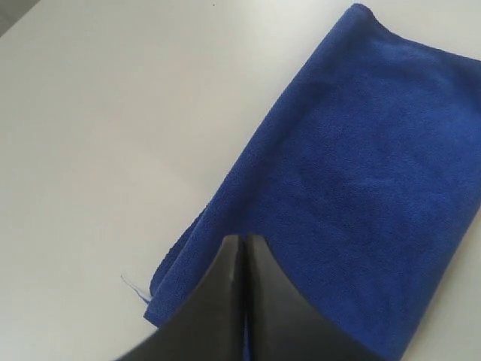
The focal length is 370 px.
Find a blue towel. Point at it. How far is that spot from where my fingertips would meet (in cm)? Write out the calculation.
Where the fingertips would meet: at (244, 262), depth ≈ 12.0 cm
Blue towel: at (356, 177), depth ≈ 28.8 cm
Ahead = object depth - fingertip depth = 28.8 - 12.0 = 16.8 cm
Right of the fingertips ≈ 8.9 cm
Down from the fingertips ≈ -2.1 cm
Distance = √(ahead² + right² + down²) = √(16.8² + 8.9² + (-2.1)²) = 19.1 cm
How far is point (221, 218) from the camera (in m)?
0.274
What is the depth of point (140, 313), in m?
0.284
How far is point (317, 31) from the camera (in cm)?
35.2
